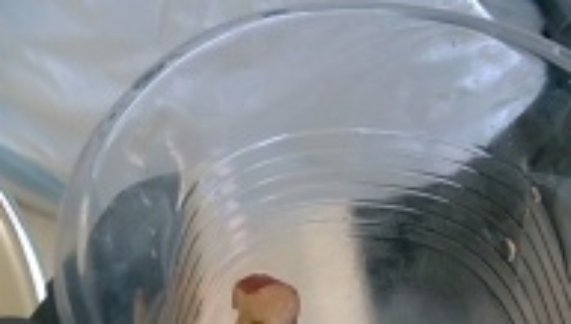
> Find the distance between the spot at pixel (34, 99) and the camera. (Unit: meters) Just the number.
0.263
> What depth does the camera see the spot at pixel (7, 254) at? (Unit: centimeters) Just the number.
17.4
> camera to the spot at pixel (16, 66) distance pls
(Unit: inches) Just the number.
10.1
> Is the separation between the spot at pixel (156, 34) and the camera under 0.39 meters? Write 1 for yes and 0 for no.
1
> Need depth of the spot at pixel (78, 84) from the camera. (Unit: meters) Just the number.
0.254
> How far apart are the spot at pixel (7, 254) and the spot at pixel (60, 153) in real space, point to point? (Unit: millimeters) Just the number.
111
